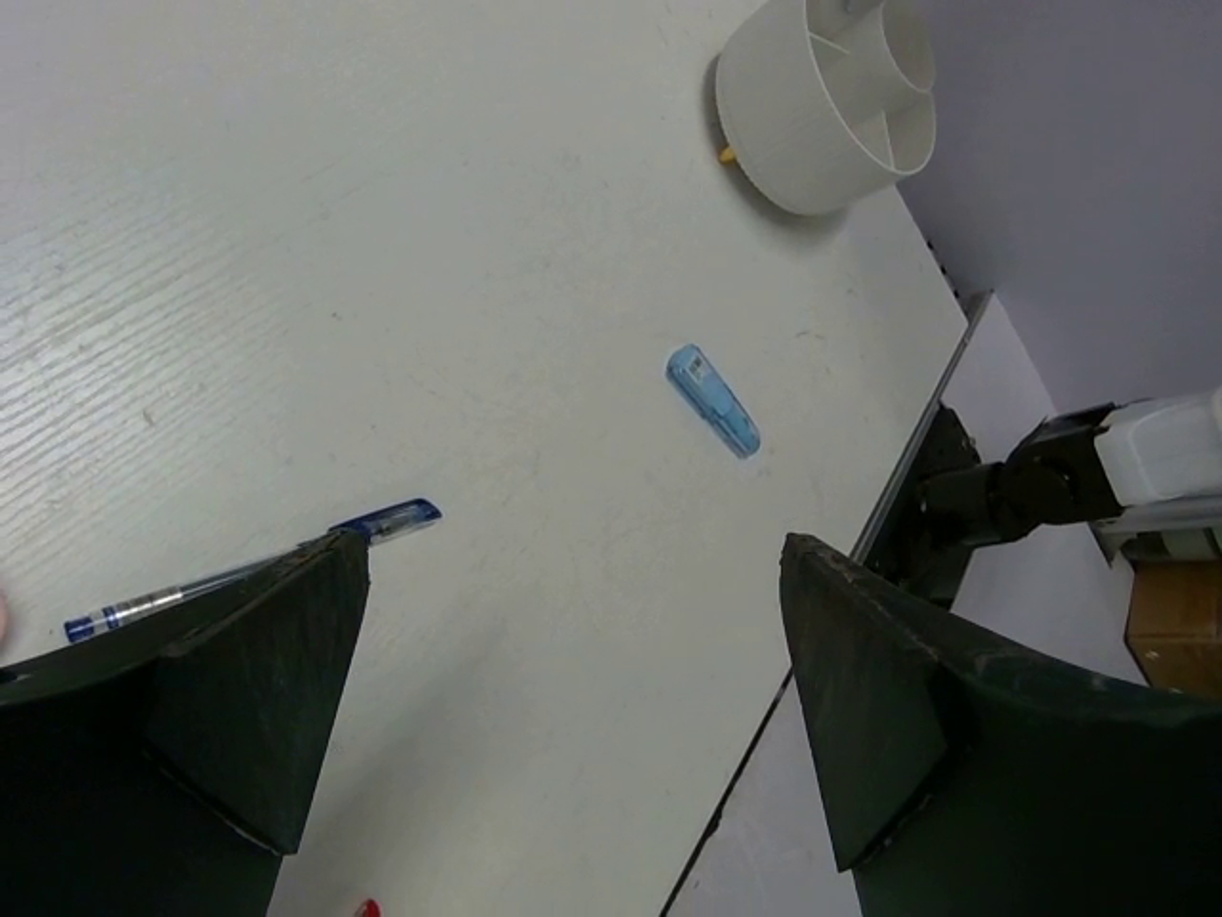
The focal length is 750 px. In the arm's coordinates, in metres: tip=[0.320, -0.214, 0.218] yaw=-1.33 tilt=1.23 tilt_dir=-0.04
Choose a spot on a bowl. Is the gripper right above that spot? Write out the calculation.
Bowl: at (800, 142)
Where the gripper would land: (279, 602)
Error right in the image ≈ 0.268 m
Error up in the image ≈ 0.297 m
Image right, in the arm's axes = (cos(yaw), sin(yaw)) = (cos(-1.33), sin(-1.33)) = (0.238, -0.971)
Image up, in the arm's axes = (-sin(yaw), cos(yaw)) = (0.971, 0.238)
Move = error right · image right + error up · image up = 0.268 · (0.238, -0.971) + 0.297 · (0.971, 0.238) = (0.352, -0.190) m
New position = tip + move = (0.320, -0.214) + (0.352, -0.190) = (0.672, -0.404) m
Length of the move = √(0.352² + (-0.190)²) = 0.400 m
Lined up (within 0.02 m)? 0.400 ≥ 0.02, so no
